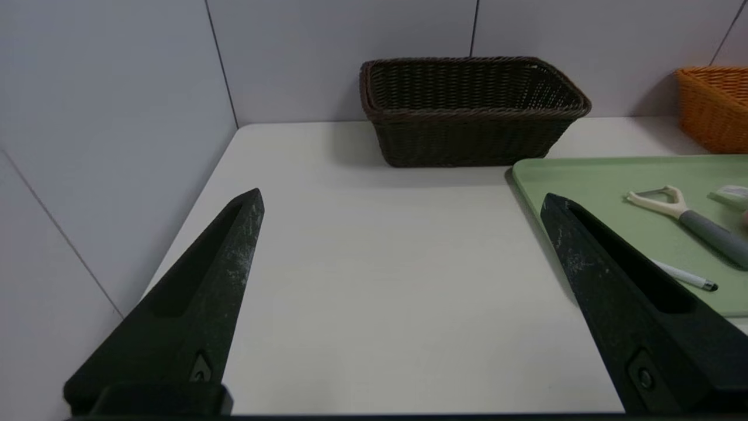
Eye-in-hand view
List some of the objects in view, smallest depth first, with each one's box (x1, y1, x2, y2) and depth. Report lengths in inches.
1. white pen: [652, 260, 718, 292], 14.2 in
2. vegetable peeler: [626, 185, 748, 270], 15.1 in
3. dark brown wicker basket: [359, 57, 591, 167], 18.0 in
4. green tray: [512, 156, 748, 316], 19.7 in
5. orange wicker basket: [676, 66, 748, 154], 21.1 in

